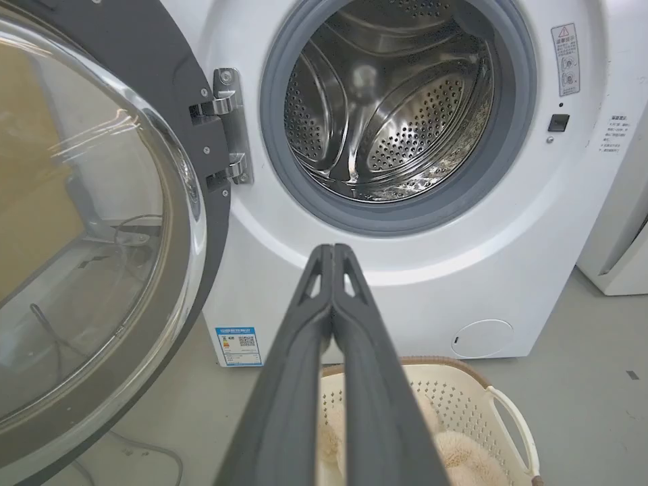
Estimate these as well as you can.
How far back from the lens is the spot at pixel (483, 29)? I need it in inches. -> 14.0
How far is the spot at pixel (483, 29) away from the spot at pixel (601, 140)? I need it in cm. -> 20.6
